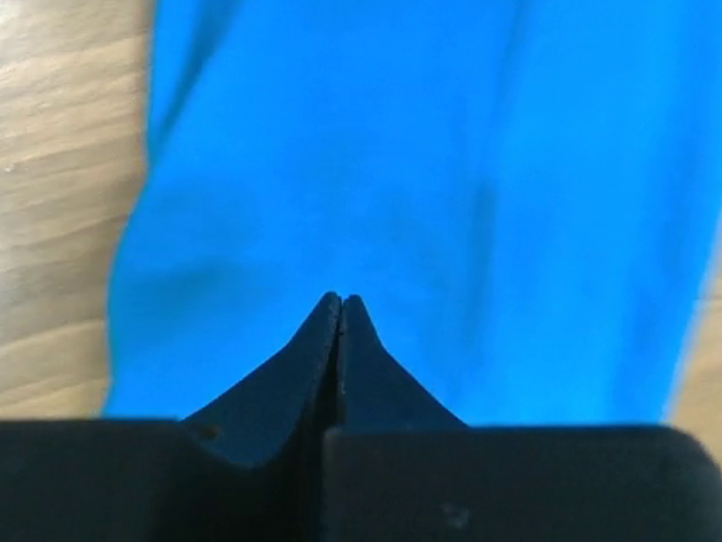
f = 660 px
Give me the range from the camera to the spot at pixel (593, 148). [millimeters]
208
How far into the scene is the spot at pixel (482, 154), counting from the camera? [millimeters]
197
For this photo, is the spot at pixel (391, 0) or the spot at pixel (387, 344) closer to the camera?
spot at pixel (391, 0)
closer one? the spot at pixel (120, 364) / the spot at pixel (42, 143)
spot at pixel (42, 143)
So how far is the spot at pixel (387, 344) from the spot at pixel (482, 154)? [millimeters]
66
